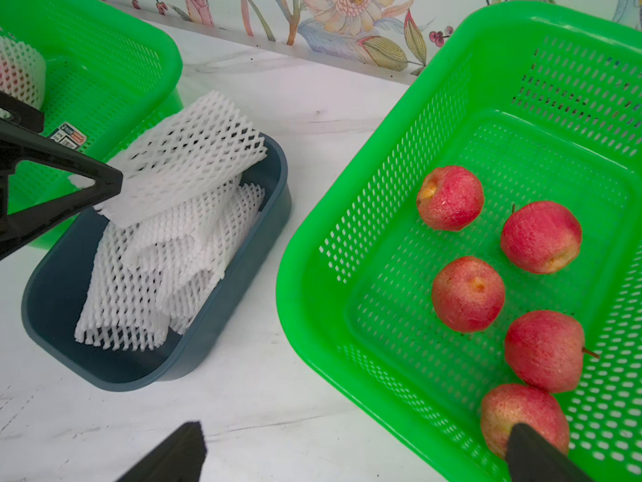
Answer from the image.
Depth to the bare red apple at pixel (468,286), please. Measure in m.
about 0.248 m
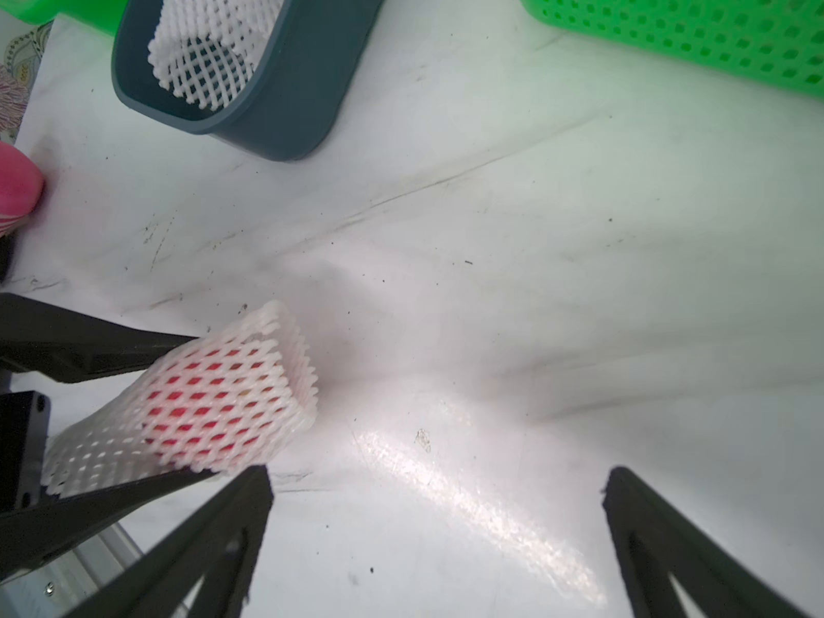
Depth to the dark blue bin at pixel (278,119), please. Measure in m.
about 0.201 m
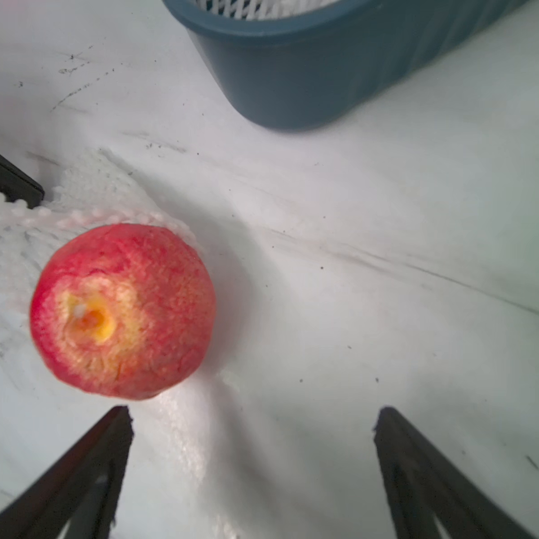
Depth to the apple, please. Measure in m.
about 0.095 m
